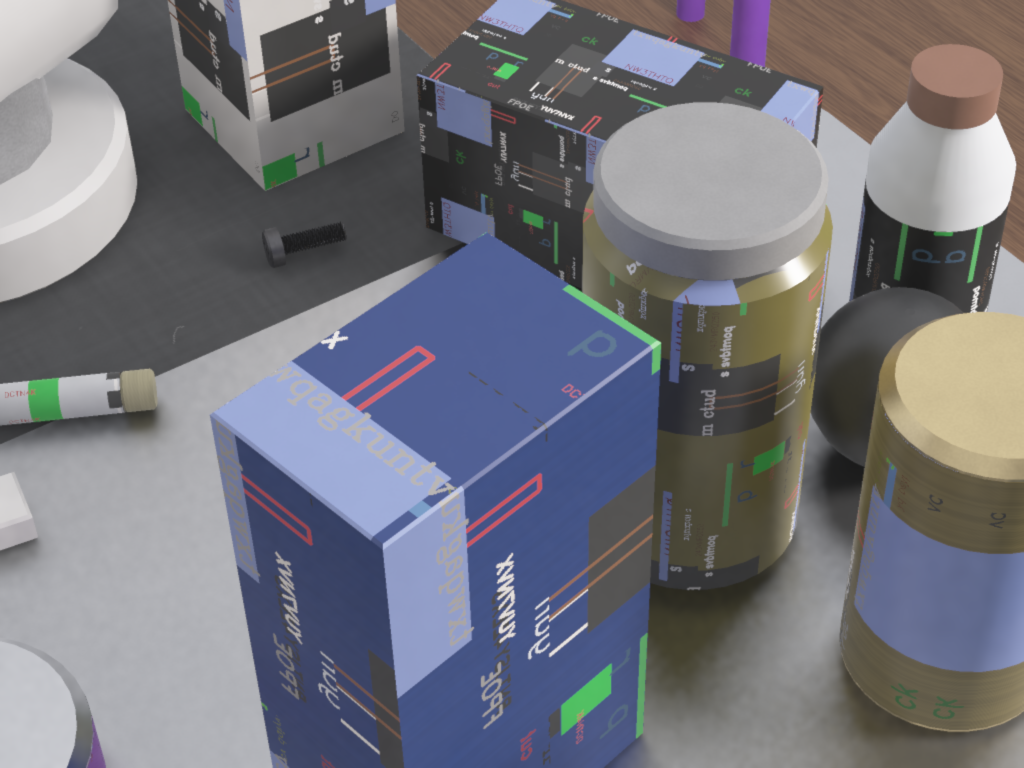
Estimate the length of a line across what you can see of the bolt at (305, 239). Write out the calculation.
Actual size ≈ 3.2 cm
Opposite edges: (265, 249), (344, 230)
Size in the image = √((344 - 265)² + (249 - 230)²) = 81 px
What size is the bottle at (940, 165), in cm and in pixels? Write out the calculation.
Actual size ≈ 8.5 cm
Opposite edges: (923, 289), (958, 45)
Size in the image = √((958 - 923)² + (289 - 45)²) = 246 px
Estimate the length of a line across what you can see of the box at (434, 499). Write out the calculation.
Actual size ≈ 11.6 cm
Opposite edges: (225, 499), (653, 499)
Size in the image = 653 - 225 = 428 px
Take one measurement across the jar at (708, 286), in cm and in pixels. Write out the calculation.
Actual size ≈ 16.0 cm
Opposite edges: (708, 102), (708, 588)
Size in the image = 588 - 102 = 486 px
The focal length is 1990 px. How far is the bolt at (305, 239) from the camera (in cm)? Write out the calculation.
Depth = focal length · actual size / size in the image = 1990 · 3.2 / 81 = 78.6 cm
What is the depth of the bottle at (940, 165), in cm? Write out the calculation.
Depth = focal length · actual size / size in the image = 1990 · 8.5 / 246 = 68.8 cm
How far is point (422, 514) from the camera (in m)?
0.458
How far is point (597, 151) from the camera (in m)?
0.713
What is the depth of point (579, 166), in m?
0.722
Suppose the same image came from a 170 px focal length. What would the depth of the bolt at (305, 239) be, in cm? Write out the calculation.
Depth = focal length · actual size / size in the image = 170 · 3.2 / 81 = 6.7 cm
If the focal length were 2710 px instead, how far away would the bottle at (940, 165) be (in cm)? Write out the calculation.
Depth = focal length · actual size / size in the image = 2710 · 8.5 / 246 = 93.6 cm
